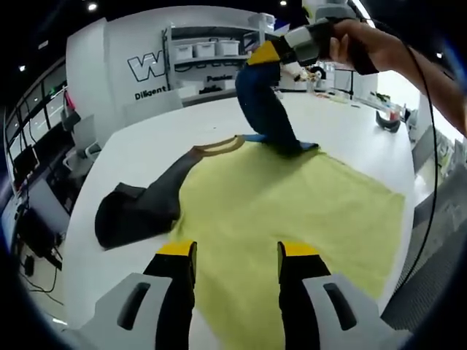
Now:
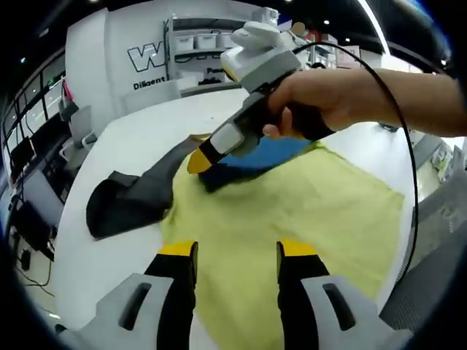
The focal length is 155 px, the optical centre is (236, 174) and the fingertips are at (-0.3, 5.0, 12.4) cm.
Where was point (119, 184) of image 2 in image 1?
[127, 196]
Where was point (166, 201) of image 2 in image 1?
[173, 212]
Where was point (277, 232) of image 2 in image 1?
[280, 236]
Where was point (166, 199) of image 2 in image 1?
[174, 210]
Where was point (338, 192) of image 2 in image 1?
[340, 196]
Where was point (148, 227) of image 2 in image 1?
[156, 238]
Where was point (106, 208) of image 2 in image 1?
[115, 220]
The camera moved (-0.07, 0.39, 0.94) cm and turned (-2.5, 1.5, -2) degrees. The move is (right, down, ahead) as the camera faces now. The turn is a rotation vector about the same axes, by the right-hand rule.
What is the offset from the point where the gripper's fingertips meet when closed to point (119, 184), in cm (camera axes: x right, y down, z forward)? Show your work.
Same point in image 1: (127, 196)
Lens distortion: too large to triangulate
Estimated depth: about 20.4 cm
Right of the camera: about -19.6 cm
Down from the camera: about 1.7 cm
Offset = (right, down, depth) - fingertips = (-19.6, 1.7, 20.4) - (-0.3, 5.0, 12.4) = (-19.3, -3.3, 8.0) cm
Between the fingers? no
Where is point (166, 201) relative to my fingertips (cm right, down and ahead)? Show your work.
Same point in image 1: (173, 212)
Lens distortion: small
Without the rotation = (173, 212) rotated by (2.5, -1.5, 2) degrees = (168, 203)
Parallax in x = 168 - 166 = 2 px, too small to triangulate
Estimated depth: about 18.0 cm
Right of the camera: about -9.0 cm
Down from the camera: about 3.4 cm
Offset = (right, down, depth) - fingertips = (-9.0, 3.4, 18.0) - (-0.3, 5.0, 12.4) = (-8.7, -1.6, 5.6) cm
Between the fingers? no
